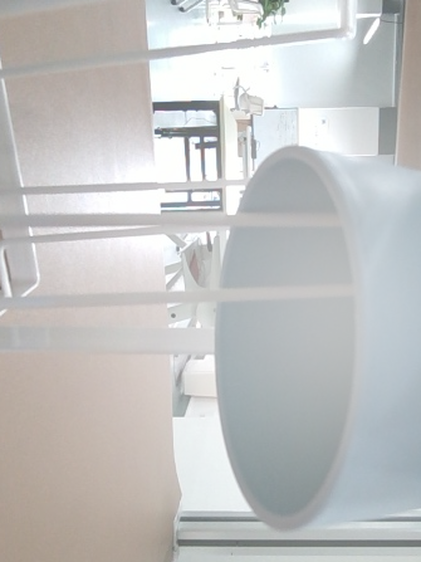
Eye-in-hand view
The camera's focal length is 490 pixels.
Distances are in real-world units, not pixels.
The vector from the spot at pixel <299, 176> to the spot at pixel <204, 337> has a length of 8.0 centimetres.
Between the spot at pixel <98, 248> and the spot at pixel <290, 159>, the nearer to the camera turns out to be the spot at pixel <290, 159>.
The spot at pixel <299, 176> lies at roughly 10.7 centimetres from the camera.
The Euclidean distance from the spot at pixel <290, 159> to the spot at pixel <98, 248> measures 27.5 centimetres.
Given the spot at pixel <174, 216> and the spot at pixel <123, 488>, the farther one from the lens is the spot at pixel <123, 488>.
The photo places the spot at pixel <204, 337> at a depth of 17.2 centimetres.
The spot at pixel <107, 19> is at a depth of 39.1 centimetres.
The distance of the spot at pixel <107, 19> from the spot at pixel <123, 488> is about 37.0 centimetres.
